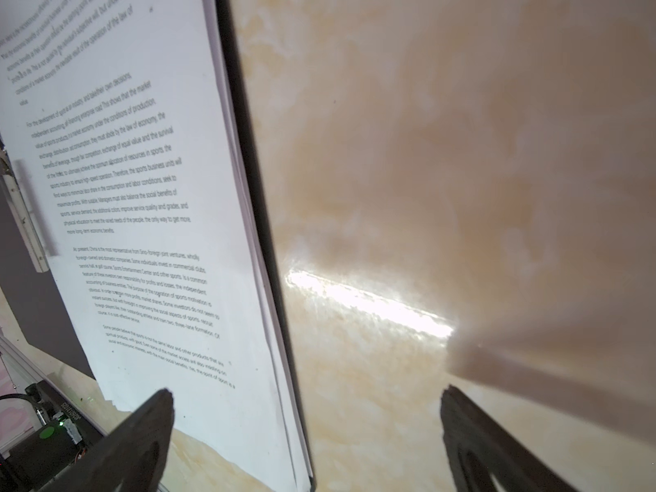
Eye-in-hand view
In camera coordinates, pixel 77,324 has a depth of 24 cm.
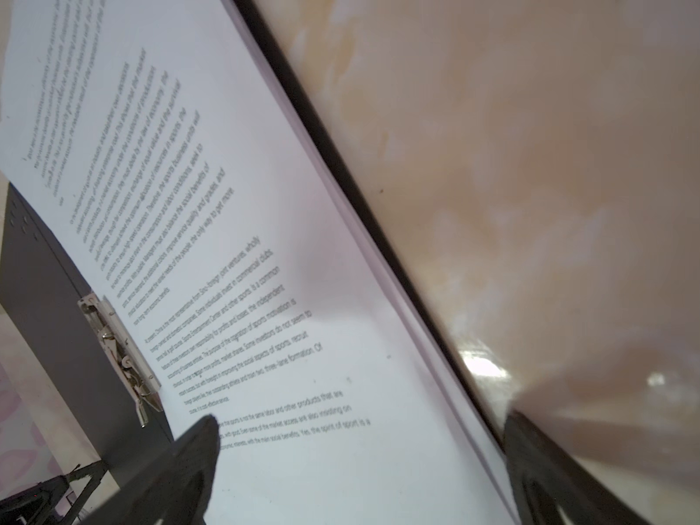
In camera coordinates, pixel 280,352 has a depth of 13 cm.
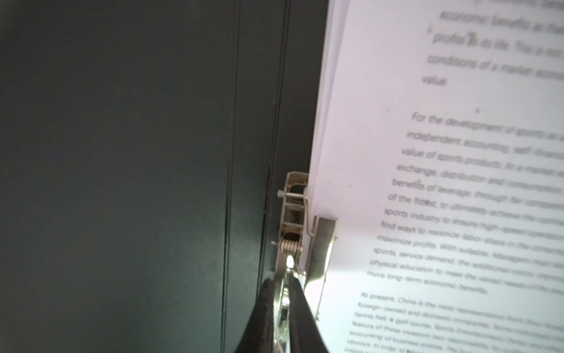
In camera coordinates, pixel 233,169 has a depth of 9 cm.
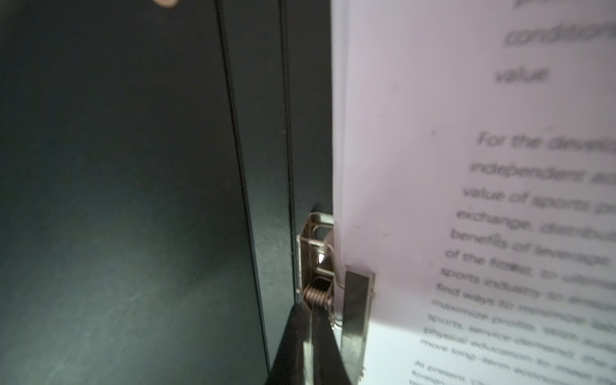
In camera coordinates, pixel 478,193 has a depth of 6 cm.
